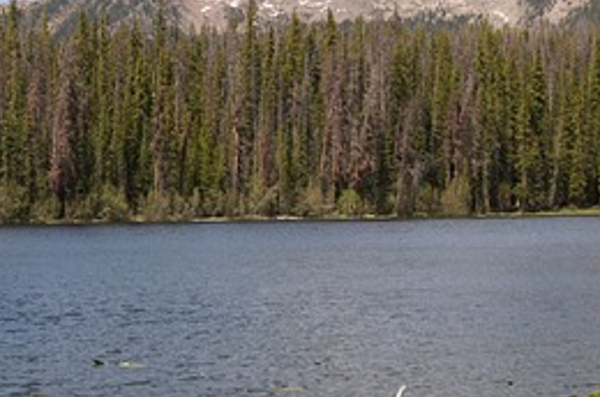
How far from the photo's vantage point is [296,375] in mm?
30379

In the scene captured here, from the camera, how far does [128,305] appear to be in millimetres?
47107

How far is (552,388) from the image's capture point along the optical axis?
28163 mm

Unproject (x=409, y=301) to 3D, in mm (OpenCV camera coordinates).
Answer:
(4050, 3808, 48148)

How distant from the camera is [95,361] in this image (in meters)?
32.4

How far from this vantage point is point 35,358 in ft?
109

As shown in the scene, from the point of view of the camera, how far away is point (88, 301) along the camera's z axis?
49048 mm

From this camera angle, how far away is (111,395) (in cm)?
2739

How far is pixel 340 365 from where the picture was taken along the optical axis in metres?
32.0

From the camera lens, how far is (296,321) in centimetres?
4164
